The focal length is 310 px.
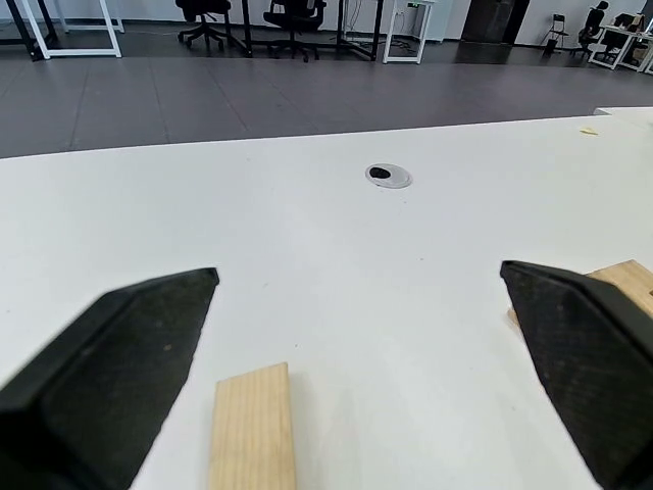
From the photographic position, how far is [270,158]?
0.385 metres

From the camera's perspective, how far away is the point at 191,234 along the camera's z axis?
0.893 ft

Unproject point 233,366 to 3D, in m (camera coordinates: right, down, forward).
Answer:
(-0.069, 0.065, 0.189)

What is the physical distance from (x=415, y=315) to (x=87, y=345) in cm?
21.1

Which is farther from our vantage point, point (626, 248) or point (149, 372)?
point (626, 248)

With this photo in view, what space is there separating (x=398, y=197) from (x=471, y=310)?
16.6 cm

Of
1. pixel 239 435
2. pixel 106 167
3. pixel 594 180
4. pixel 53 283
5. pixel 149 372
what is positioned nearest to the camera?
pixel 149 372

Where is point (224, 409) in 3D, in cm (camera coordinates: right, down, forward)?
(-6.0, 7.5, 15.4)

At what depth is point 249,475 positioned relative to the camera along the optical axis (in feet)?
0.451

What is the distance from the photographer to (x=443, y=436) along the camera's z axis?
6.93 inches

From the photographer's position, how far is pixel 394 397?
189 mm

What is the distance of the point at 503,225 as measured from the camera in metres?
0.349

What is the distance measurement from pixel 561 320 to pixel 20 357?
0.867 feet

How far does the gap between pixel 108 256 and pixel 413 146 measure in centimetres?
40.7

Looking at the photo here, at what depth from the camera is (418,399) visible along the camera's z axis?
0.190 m

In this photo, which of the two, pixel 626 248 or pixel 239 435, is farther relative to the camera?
pixel 626 248

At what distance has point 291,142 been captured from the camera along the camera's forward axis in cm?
42.7

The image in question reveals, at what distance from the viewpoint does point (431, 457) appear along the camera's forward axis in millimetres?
167

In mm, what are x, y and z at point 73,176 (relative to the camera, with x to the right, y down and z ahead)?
(-271, -84, 308)

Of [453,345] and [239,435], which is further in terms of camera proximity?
[453,345]

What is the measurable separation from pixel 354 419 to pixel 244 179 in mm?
275

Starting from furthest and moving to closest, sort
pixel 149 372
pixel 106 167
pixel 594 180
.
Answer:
pixel 594 180 → pixel 106 167 → pixel 149 372

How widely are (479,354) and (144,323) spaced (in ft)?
0.699
